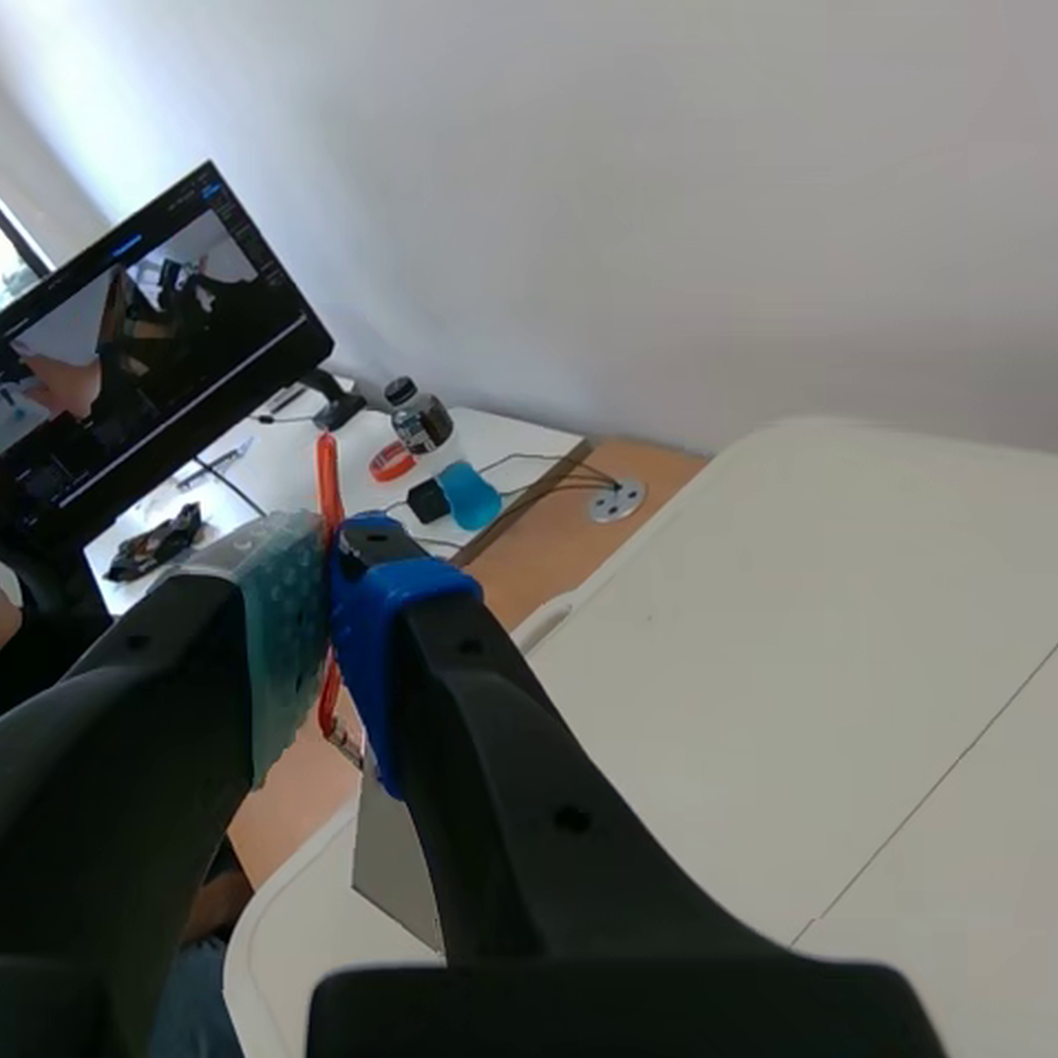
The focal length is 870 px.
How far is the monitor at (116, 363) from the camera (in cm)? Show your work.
Physical span ≈ 36.0 cm
Opposite edges: (51, 277), (188, 459)
Span in the image = √((188 - 51)² + (459 - 277)²) = 228 px
Distance from the camera = focal length × physical span / span in the image = 870 × 36.0 / 228 = 137.4 cm
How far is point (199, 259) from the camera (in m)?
1.421
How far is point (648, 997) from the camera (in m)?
0.043
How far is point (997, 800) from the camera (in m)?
0.366
